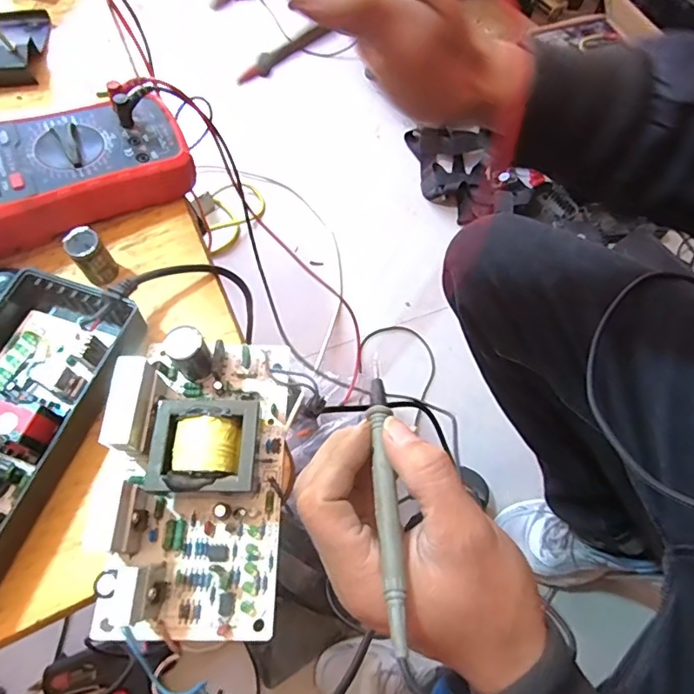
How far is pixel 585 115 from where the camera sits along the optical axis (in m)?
0.264

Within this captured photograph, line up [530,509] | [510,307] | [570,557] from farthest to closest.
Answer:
1. [530,509]
2. [570,557]
3. [510,307]

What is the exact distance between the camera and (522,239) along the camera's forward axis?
47.9 cm

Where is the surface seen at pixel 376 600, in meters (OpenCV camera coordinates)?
(0.013, 0.108, 0.232)

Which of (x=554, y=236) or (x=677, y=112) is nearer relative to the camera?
(x=677, y=112)

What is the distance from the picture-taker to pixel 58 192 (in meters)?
0.330

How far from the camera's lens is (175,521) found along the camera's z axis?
0.289m

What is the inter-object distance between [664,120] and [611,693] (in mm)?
365

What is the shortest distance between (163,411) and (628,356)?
0.371 m

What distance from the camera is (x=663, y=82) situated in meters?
0.249

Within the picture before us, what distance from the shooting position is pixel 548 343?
0.470m

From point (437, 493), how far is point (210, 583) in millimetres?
134

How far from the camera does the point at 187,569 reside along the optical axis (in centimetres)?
28.2

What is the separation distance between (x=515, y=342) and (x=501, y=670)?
12.00 inches

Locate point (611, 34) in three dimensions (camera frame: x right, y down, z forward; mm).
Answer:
(543, -641, 982)

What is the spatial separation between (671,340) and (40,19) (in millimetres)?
641

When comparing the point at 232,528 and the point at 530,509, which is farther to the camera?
the point at 530,509

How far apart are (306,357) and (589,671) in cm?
58.0

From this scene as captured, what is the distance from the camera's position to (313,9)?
7.82 inches

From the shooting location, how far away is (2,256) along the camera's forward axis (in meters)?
0.354

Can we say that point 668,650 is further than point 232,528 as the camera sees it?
Yes

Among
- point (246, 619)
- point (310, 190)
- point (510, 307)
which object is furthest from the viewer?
point (310, 190)

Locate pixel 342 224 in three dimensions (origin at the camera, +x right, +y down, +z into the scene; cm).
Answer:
(-1.0, -25.7, 104.1)
